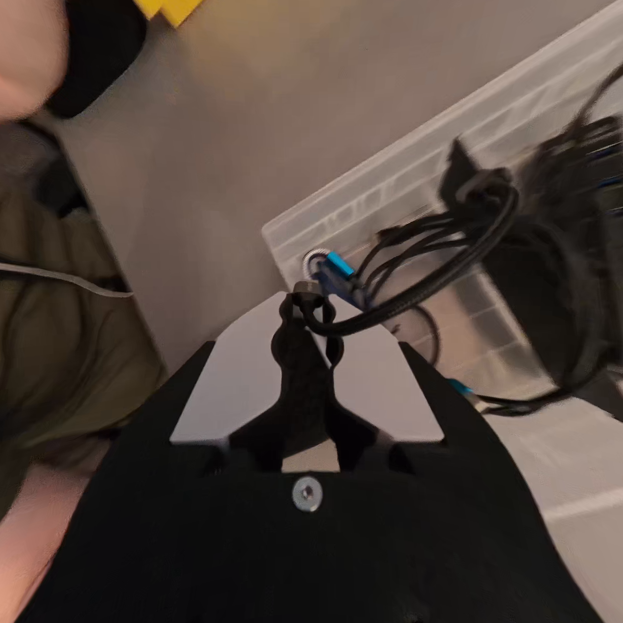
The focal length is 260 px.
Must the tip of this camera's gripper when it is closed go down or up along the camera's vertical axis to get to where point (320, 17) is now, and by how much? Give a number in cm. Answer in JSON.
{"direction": "up", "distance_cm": 30.4}

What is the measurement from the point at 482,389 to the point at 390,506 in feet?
0.74

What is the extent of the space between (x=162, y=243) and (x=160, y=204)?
48 mm

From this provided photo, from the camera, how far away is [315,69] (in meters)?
0.28

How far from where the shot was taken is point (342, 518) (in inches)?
1.85

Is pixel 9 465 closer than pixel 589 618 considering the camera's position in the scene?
No

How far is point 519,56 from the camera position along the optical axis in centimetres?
23.1

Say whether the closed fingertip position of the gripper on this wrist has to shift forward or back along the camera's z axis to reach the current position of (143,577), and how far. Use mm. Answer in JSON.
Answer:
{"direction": "back", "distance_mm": 105}

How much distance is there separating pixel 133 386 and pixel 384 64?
0.52 meters

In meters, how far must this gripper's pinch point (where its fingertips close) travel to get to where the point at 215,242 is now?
0.20

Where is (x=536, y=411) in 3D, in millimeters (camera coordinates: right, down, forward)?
(154, 69, 179)

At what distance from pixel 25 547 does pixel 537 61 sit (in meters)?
0.45

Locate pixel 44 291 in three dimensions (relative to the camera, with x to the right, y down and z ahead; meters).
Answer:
(-0.309, -0.023, 0.302)

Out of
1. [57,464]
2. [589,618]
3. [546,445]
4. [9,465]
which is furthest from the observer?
[57,464]

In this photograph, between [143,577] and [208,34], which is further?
[208,34]

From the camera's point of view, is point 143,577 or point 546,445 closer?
point 143,577

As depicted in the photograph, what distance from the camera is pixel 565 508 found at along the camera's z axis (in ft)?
0.42

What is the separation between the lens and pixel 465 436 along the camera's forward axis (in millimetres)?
64

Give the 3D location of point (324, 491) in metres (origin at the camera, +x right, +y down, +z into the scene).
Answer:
(0.003, 0.035, 0.051)

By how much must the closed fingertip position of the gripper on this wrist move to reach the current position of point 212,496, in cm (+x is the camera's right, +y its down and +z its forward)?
(-1.8, 4.2, -9.5)

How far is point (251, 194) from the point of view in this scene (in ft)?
0.95

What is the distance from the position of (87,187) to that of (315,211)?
36.2cm

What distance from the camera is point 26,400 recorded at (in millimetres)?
277

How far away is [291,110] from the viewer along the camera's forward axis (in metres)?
0.28

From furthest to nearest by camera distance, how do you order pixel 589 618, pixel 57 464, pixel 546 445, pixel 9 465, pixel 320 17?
pixel 57 464 → pixel 320 17 → pixel 9 465 → pixel 546 445 → pixel 589 618

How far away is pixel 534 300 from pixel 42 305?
0.47 m

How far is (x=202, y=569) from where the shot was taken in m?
0.04
